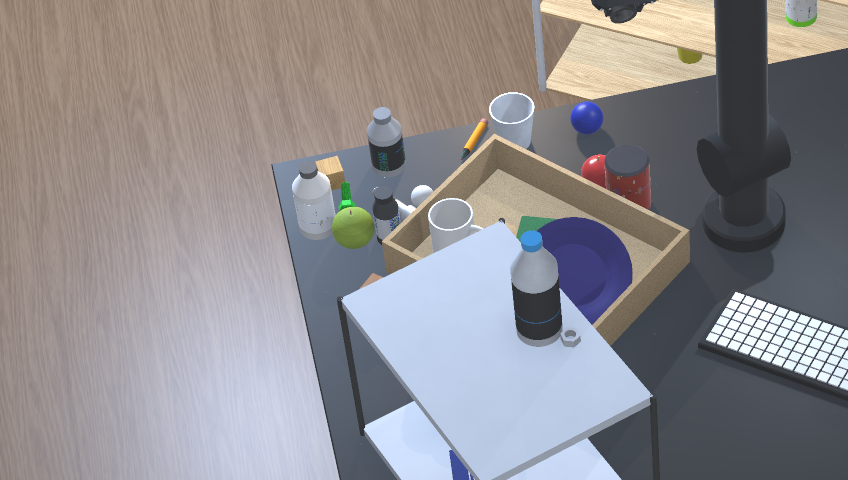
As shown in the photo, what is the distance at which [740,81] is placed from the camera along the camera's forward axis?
406.1cm

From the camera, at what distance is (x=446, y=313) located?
3.844m

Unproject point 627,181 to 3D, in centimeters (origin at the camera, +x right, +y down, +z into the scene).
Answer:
(33.3, -9.6, 430.4)

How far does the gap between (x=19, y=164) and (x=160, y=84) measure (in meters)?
0.367

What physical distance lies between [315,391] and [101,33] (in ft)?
3.959

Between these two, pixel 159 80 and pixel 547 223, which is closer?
pixel 547 223

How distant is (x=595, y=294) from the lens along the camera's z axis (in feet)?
13.949

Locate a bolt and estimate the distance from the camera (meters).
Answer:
[346,197], 4.444 meters

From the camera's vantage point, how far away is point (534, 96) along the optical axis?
222.99 inches

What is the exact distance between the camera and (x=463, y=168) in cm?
438.7

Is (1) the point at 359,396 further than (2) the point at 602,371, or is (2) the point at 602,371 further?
(1) the point at 359,396

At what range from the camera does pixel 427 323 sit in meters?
3.834

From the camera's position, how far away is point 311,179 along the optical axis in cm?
433.1

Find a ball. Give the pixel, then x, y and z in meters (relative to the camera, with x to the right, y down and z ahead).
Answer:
[587, 118], at (0.279, -0.207, 4.480)

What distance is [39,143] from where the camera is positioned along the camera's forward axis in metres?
5.706

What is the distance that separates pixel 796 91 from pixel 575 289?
0.600 meters

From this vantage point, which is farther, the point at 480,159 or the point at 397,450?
the point at 480,159

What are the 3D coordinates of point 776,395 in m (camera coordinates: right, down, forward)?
(0.549, 0.242, 4.091)

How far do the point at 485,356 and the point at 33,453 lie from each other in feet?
5.237
